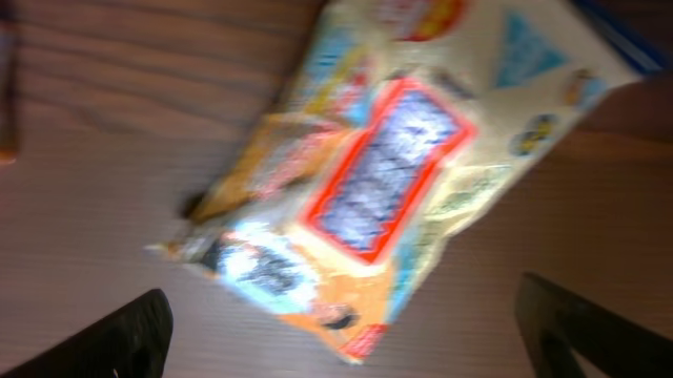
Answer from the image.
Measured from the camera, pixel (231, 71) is 7 in away.
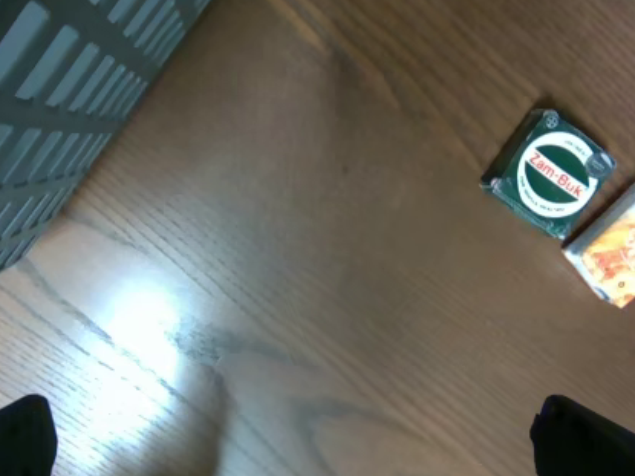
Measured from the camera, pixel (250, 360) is 14 in away.
